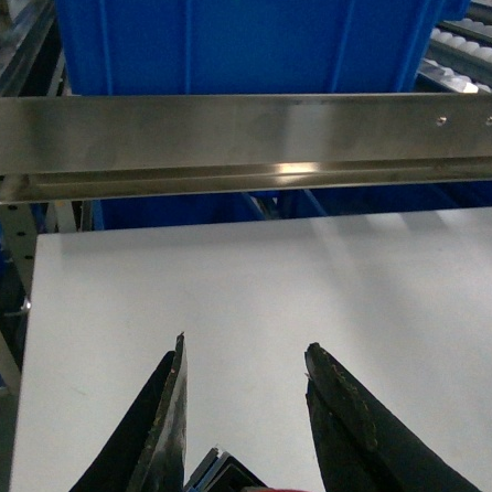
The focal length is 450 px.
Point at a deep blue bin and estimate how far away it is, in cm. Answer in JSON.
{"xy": [127, 43], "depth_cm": 35.6}
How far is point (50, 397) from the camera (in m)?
0.380
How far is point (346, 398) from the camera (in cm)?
7.9
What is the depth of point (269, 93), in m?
0.406
